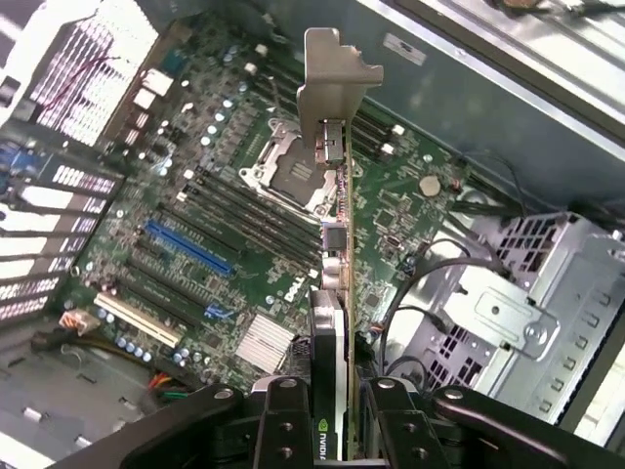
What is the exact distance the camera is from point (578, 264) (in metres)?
0.300

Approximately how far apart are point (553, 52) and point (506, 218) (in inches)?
8.05

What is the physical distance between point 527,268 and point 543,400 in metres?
0.105

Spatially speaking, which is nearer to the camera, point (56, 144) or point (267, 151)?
point (56, 144)

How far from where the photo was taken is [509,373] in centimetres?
29.9

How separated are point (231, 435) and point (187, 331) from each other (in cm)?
30.6

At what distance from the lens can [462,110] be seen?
29.3 centimetres

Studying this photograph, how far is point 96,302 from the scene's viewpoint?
0.383 meters

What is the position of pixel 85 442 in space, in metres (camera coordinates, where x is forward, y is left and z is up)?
(0.263, 0.157, -0.141)

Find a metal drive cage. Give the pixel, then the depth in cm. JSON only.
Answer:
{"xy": [519, 294], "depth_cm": 29.8}

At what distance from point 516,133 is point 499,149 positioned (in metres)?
0.044

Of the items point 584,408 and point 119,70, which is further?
point 119,70

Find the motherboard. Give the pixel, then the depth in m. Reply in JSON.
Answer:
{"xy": [225, 194], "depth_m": 0.369}

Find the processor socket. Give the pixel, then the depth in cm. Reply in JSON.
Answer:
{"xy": [284, 166], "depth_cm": 37.2}

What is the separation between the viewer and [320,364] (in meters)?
0.131

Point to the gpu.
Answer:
[332,245]

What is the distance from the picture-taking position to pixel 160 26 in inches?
12.86

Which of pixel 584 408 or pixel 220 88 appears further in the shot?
pixel 220 88

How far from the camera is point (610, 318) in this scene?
0.303 metres

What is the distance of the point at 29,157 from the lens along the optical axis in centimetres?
25.1

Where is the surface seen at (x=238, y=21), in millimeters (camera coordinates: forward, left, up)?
(354, 68, 203)
